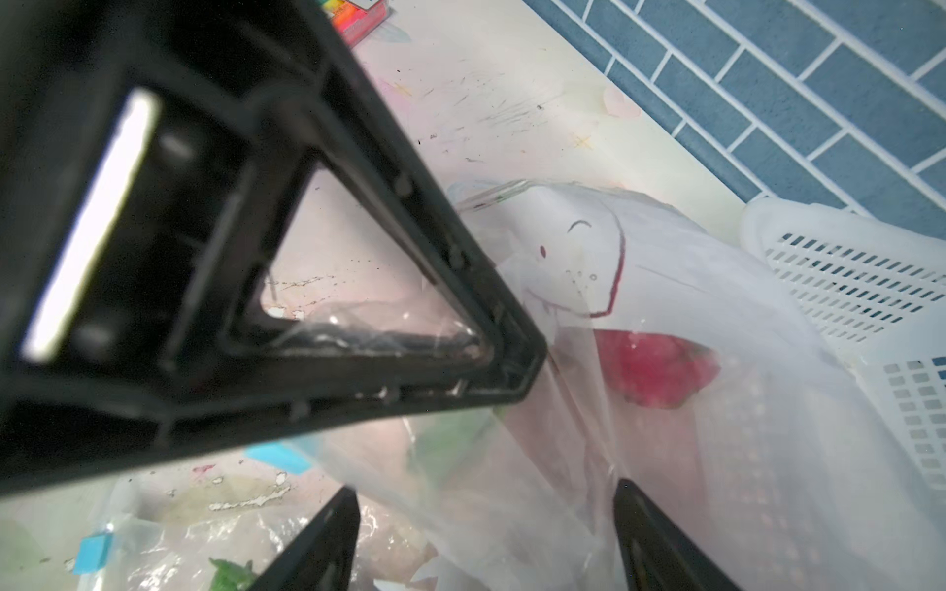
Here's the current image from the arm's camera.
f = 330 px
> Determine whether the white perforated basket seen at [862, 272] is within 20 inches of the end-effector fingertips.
yes
